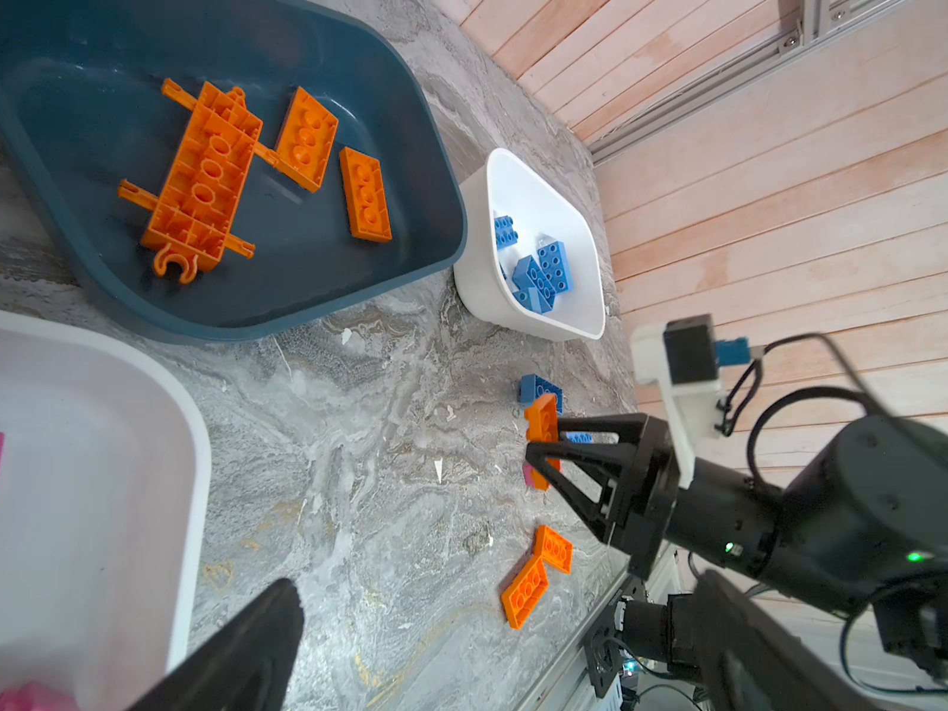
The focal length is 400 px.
The distance from the gripper fingertips to the orange brick at (x=524, y=592) is what? Roughly is fine. Tell me briefly.
Roughly 343 mm.
